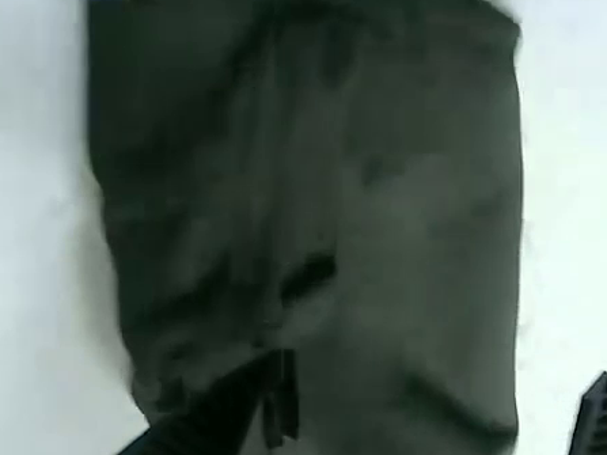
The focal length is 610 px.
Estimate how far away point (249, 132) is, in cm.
20.9
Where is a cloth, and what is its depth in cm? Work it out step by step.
Location: (304, 135)
Endpoints: (119, 286), (518, 281)
Apparent size = √((518 - 119)² + (286 - 281)²) = 399 px
Actual size ≈ 14.7 cm
Distance = focal length × actual size / apparent size = 610 × 14.7 / 399 = 22.5 cm
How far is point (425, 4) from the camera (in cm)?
20.6
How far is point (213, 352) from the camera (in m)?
0.224
